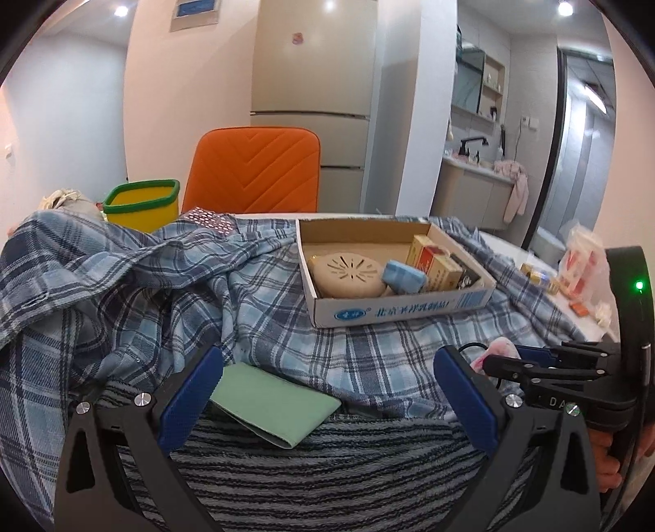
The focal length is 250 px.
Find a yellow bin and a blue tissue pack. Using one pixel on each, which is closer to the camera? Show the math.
Yellow bin: pixel (144, 206), depth ≈ 29.8 cm
Blue tissue pack: pixel (403, 279), depth ≈ 24.3 cm
Depths: 24.3 < 29.8
Answer: blue tissue pack
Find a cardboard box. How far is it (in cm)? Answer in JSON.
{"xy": [383, 241], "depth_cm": 41.6}
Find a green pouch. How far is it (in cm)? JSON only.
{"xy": [281, 411], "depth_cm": 13.7}
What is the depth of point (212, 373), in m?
0.09
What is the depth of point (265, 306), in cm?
27.2
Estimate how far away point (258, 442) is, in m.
0.12
